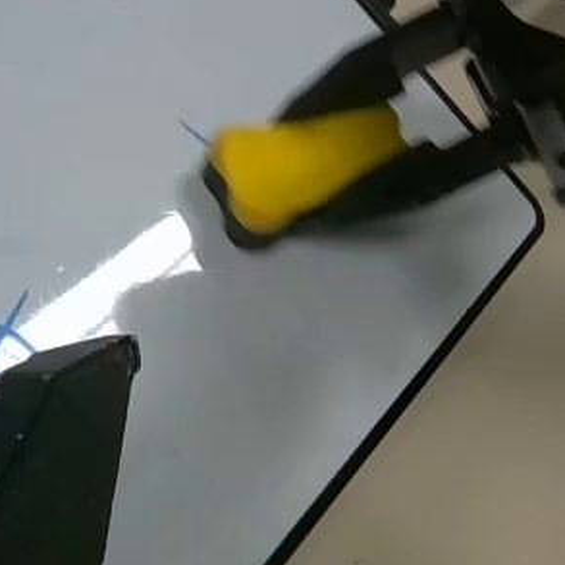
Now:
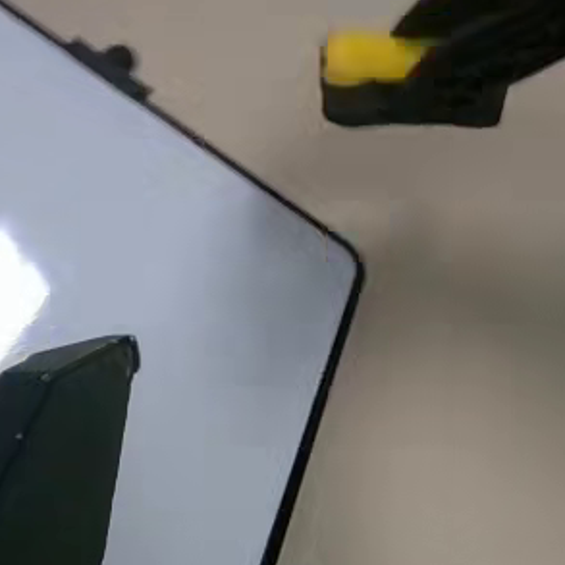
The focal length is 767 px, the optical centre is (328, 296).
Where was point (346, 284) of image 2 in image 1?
[519, 236]
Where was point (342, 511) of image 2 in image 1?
[465, 409]
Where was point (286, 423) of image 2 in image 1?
[437, 320]
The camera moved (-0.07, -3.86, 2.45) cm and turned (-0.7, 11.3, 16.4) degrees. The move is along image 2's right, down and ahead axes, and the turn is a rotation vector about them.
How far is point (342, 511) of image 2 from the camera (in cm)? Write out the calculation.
Same point in image 1: (465, 409)
Lens distortion: small
With the camera's turn undone = (465, 409) rotated by (0.7, -11.3, -16.4) degrees = (339, 376)
Shift in y = 376 - 511 = -135 px
Pixels from centre = 376 - 296 = 80 px
Depth = (focal length × move down - pixels from centre × move ahead) / shift = (767 × (-3.86) - 80 × 2.45) / (-135) = (-2960.62 - 196) / (-135) = -3156.62 / (-135) = 23.4 cm
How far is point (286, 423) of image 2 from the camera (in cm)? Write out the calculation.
Same point in image 1: (437, 320)
Lens distortion: small
With the camera's turn undone = (437, 320) rotated by (0.7, -11.3, -16.4) degrees = (288, 301)
Shift in y = 301 - 423 = -122 px
Pixels from centre = 301 - 296 = 5 px
Depth = (focal length × move down - pixels from centre × move ahead) / shift = (767 × (-3.86) - 5 × 2.45) / (-122) = (-2960.62 - 12.25) / (-122) = -2972.87 / (-122) = 24.4 cm
